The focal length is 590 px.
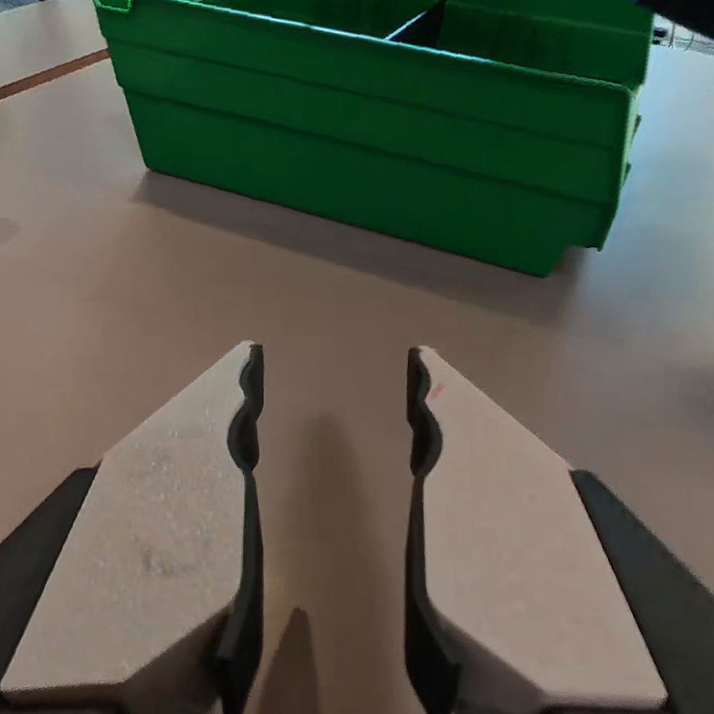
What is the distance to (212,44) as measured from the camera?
311 mm

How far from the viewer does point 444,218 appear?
1.076ft

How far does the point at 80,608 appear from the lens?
0.068 m

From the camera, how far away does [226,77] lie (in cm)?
32.1

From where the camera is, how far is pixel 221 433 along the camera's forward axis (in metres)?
0.100

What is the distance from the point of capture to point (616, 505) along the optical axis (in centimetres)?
8.7

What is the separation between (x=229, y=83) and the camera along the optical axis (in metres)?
0.323

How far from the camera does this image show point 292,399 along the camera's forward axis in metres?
0.249

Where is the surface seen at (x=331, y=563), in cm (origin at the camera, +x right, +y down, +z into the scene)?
(-0.9, 7.1, 19.4)

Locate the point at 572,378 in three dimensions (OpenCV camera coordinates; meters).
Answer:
(0.098, 0.011, 0.274)

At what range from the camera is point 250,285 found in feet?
1.009

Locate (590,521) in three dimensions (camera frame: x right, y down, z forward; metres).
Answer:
(0.033, 0.024, 0.084)
